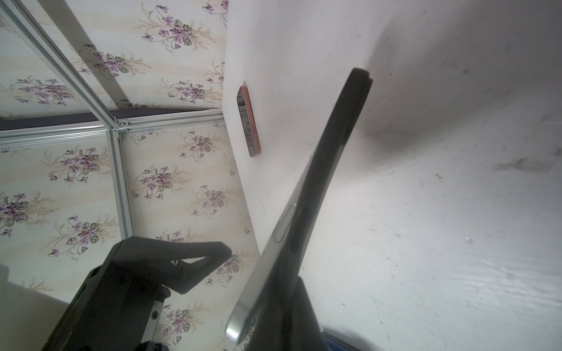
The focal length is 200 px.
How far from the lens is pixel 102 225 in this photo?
640mm

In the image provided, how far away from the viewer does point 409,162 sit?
5.55 inches

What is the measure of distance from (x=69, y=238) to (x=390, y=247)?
34.58 inches

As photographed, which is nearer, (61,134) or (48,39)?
(48,39)

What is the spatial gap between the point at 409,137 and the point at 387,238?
8.4 cm

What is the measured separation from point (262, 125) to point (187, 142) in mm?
523

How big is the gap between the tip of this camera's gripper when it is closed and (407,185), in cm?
11.3

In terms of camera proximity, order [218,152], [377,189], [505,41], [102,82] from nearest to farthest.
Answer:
1. [505,41]
2. [377,189]
3. [102,82]
4. [218,152]

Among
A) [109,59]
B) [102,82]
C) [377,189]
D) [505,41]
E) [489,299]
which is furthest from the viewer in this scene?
[102,82]

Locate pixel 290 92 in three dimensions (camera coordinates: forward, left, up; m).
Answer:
(0.274, -0.011, 0.106)

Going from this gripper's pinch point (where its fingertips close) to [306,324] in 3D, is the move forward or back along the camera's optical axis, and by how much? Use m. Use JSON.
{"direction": "back", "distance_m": 0.030}

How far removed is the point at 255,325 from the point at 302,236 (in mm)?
41

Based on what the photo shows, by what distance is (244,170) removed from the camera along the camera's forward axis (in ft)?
2.140

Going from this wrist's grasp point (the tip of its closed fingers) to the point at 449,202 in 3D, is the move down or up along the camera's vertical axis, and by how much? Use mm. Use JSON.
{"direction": "up", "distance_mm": 34}

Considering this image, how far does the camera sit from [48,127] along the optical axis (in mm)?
631

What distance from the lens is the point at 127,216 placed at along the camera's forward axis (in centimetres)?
63.8

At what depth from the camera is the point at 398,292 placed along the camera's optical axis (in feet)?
0.572

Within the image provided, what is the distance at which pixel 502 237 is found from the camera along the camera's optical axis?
0.104 metres

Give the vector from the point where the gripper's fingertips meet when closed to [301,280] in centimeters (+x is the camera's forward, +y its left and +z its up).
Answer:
(-0.6, -0.8, 0.6)

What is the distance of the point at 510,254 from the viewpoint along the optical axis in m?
0.103

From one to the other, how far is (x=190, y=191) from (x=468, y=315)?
31.03 inches

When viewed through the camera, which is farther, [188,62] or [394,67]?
[188,62]

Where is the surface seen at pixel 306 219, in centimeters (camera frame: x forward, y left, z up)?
(8.9, -1.1, -1.9)

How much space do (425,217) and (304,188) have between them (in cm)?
10.4

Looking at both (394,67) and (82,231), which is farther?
(82,231)

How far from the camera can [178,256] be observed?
0.141 meters

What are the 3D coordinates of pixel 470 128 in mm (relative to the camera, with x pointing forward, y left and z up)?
(106, -101, 23)
